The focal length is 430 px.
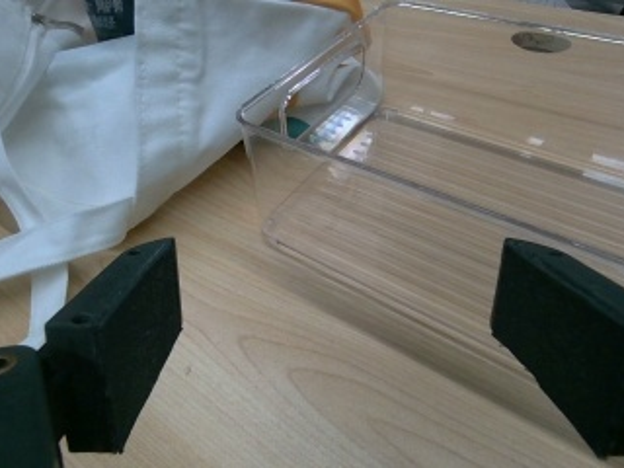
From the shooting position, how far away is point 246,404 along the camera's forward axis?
175 millimetres

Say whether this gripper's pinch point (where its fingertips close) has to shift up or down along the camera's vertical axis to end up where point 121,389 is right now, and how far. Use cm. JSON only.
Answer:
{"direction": "down", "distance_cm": 2.0}

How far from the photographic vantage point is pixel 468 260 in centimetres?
22.2

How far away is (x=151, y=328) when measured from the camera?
82 mm

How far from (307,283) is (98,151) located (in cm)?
16.3

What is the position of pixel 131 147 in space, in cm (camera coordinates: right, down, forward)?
(-11.1, -5.4, 25.8)

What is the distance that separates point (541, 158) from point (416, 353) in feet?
0.551

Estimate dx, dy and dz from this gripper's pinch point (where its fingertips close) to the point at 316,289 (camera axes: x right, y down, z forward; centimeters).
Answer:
(-0.3, 2.1, 10.1)

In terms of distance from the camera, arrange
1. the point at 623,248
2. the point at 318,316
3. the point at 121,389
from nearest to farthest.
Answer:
the point at 121,389, the point at 318,316, the point at 623,248

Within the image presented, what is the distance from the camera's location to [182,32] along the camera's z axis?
21.6cm

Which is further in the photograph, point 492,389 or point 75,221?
point 75,221

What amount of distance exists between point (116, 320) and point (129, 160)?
0.702ft

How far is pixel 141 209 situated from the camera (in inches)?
8.80

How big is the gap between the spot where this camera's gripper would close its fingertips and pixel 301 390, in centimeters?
8.9

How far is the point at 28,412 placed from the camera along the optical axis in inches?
2.02

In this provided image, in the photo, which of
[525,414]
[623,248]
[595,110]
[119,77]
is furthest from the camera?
[595,110]

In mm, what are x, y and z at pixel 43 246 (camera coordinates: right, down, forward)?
(-132, 6, 203)

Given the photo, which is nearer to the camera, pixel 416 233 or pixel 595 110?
pixel 416 233

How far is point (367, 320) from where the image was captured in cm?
20.0

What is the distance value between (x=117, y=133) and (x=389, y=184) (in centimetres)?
19.0

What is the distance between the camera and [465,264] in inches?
8.68

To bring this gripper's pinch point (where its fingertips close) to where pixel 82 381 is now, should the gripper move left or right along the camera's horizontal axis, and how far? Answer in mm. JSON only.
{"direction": "left", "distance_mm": 41}

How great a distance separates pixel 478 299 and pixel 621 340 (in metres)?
0.141

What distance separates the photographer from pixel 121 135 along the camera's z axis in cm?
26.1

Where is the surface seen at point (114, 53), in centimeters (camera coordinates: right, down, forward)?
(-13.0, -11.8, 27.2)

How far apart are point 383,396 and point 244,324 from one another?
71mm
